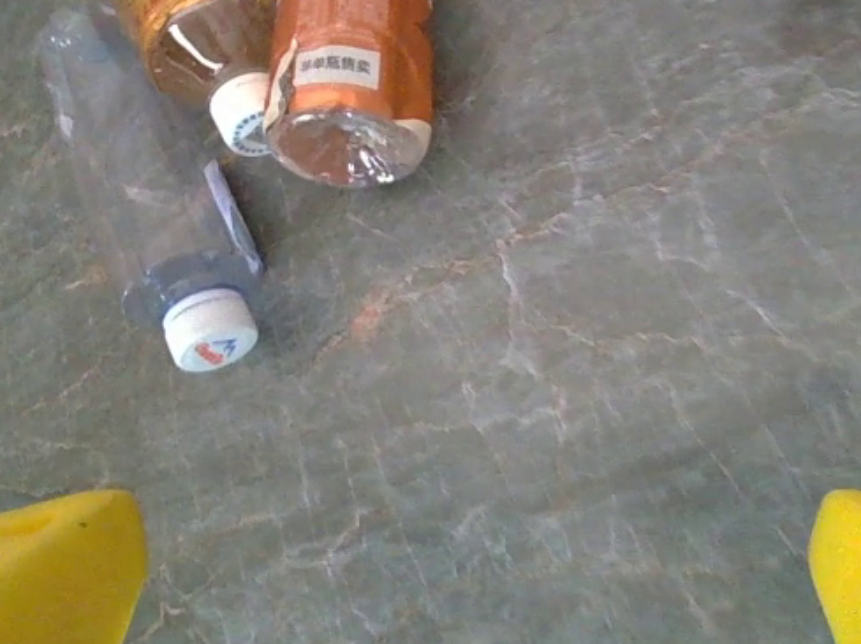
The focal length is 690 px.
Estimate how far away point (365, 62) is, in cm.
21.9
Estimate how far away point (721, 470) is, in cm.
20.4
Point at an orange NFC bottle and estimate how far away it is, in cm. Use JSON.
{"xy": [349, 109], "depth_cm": 21.5}
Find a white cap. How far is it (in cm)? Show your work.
Position in the image: (208, 329)
Edge pixels: (169, 350), (249, 310)
Size in the image = sqrt((249 - 169)^2 + (350 - 310)^2) = 89 px
Physical size: about 3.2 cm
Depth = focal length * physical size / size in the image = 690 * 3.2 / 89 = 24.8 cm
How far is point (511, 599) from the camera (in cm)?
22.4
